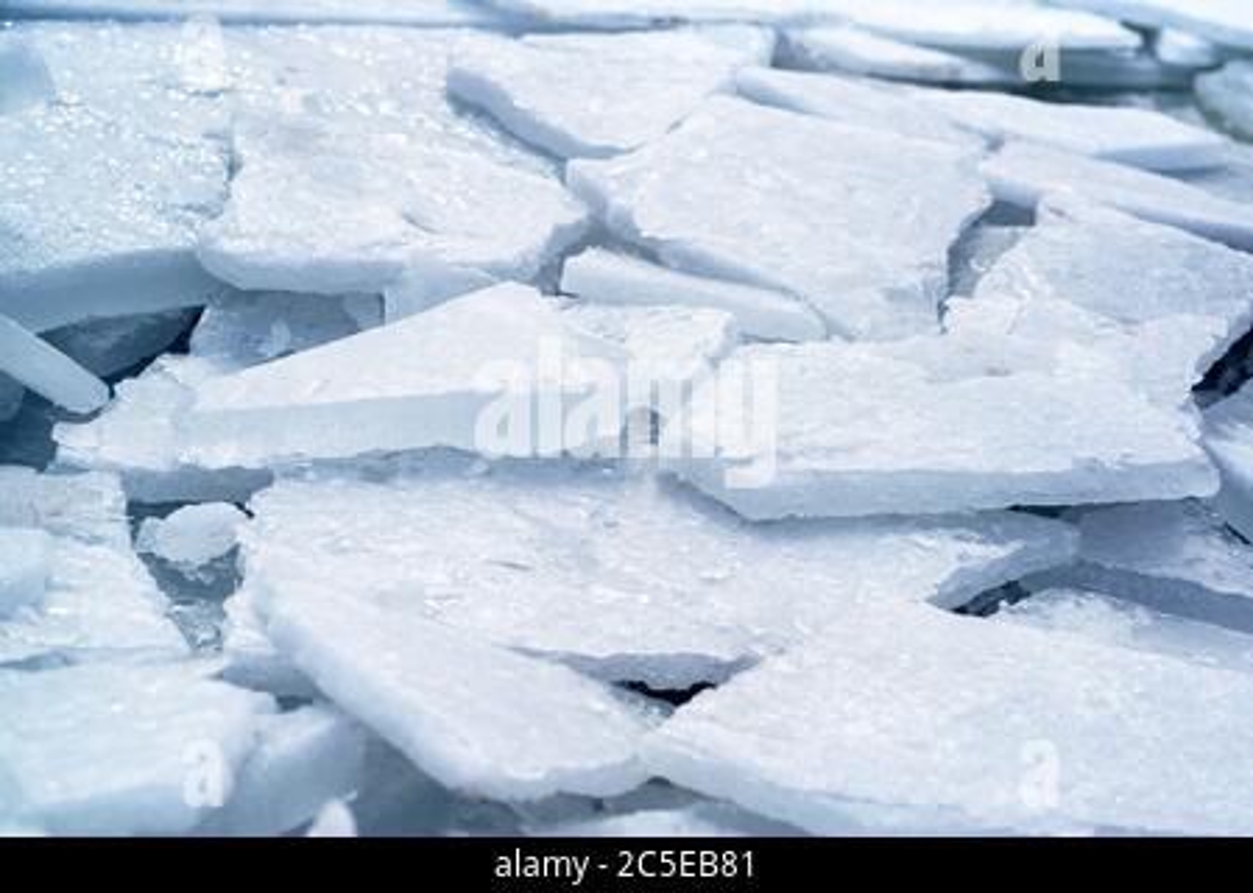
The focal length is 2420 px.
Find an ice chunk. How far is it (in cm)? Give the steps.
Location: (609, 562)
Edges: (246, 545), (1061, 562)
Apparent size = √((1061 − 246)² + (562 − 545)²) = 815 px
Actual size ≈ 80.0 cm
Distance = focal length × actual size ÷ apparent size = 2420 × 80.0 ÷ 815 = 237.5 cm
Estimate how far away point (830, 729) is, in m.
2.137
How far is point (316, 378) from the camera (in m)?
2.495
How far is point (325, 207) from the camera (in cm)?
282.5
